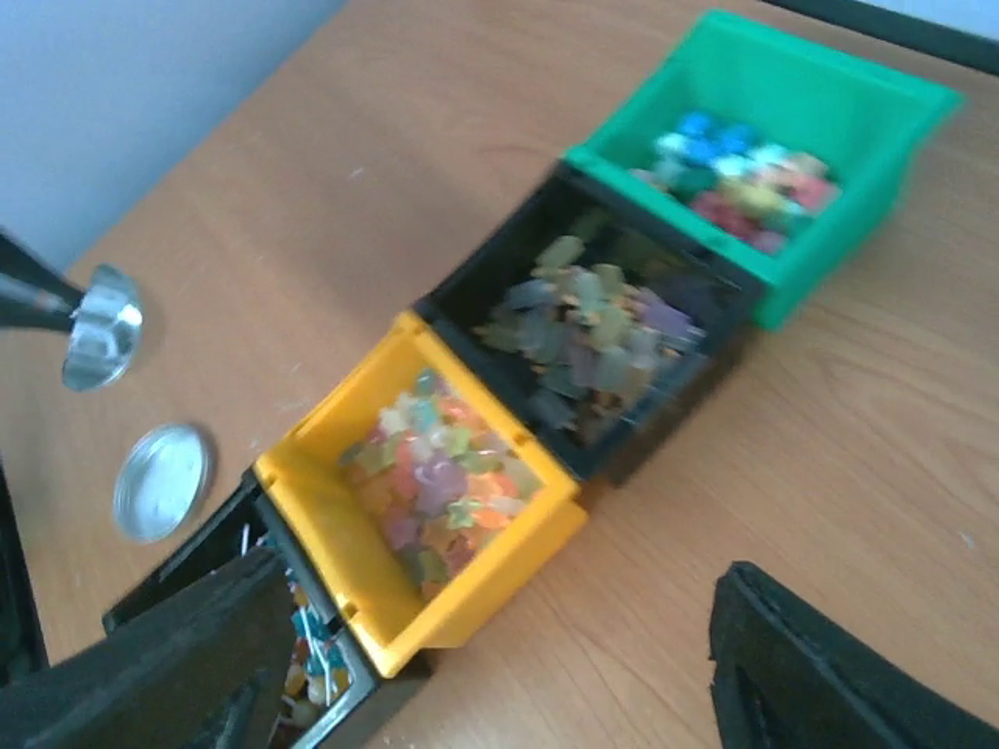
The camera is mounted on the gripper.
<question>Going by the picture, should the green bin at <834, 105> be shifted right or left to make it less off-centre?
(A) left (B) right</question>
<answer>(A) left</answer>
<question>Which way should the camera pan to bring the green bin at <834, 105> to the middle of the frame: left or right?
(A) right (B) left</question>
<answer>(A) right</answer>
